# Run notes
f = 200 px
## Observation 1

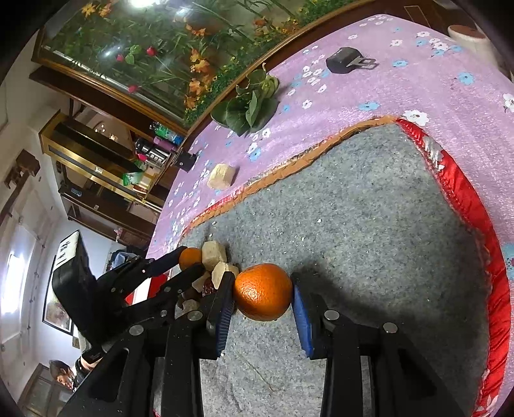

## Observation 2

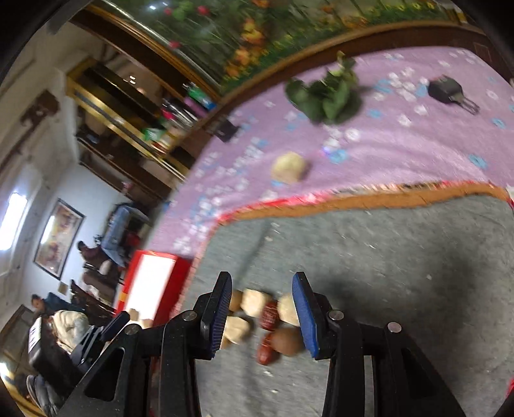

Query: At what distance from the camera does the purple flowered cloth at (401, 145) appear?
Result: 16.4 cm
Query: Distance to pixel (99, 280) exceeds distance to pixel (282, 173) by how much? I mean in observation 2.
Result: 279.4 cm
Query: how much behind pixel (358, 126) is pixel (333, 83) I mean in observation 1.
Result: 8.2 cm
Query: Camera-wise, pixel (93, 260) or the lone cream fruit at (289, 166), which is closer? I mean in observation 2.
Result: the lone cream fruit at (289, 166)
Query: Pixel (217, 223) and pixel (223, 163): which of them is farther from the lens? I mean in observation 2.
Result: pixel (223, 163)
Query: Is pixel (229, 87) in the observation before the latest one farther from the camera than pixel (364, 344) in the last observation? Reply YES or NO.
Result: YES
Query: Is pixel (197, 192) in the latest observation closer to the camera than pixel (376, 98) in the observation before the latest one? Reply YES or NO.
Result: NO
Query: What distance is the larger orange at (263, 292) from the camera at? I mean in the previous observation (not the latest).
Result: 9.7 cm
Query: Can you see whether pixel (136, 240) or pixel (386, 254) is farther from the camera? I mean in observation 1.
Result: pixel (136, 240)
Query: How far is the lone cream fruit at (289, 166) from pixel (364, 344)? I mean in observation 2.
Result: 20.8 cm
